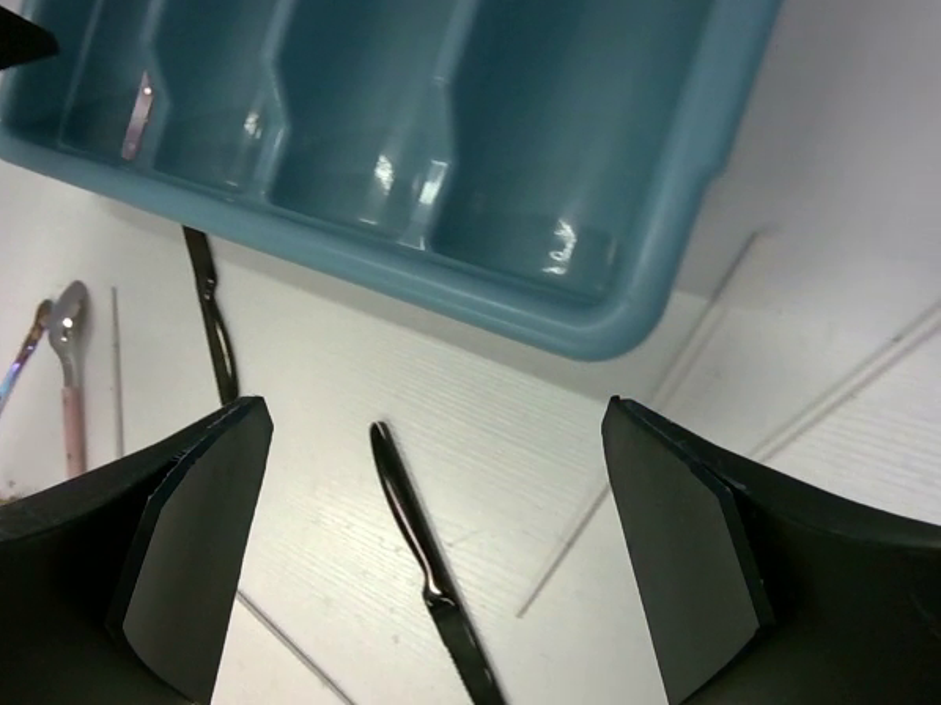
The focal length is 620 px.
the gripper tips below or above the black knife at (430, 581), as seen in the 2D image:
Above.
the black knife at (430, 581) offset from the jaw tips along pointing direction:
4.0 cm.
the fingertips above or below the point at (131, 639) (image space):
Above.
